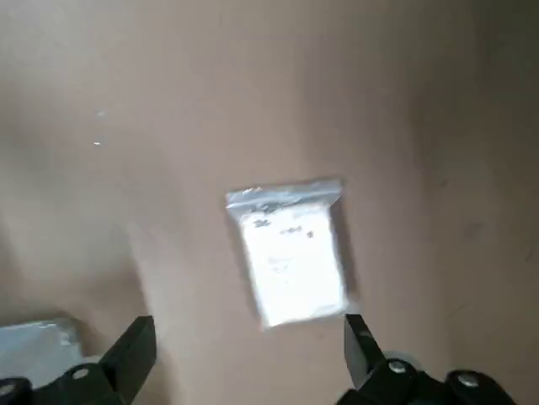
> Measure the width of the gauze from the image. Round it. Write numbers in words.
Eight centimetres
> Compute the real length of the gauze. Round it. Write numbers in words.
Twelve centimetres
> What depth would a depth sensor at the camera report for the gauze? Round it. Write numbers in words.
Twenty-eight centimetres
